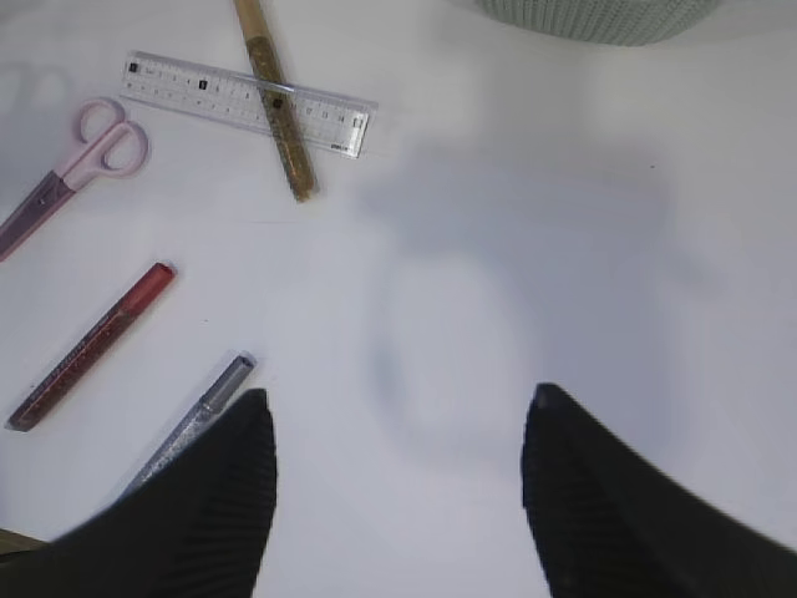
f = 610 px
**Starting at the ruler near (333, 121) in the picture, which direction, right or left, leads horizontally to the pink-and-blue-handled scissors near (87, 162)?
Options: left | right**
left

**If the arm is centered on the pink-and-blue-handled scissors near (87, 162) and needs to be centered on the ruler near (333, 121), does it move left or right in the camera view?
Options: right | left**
right

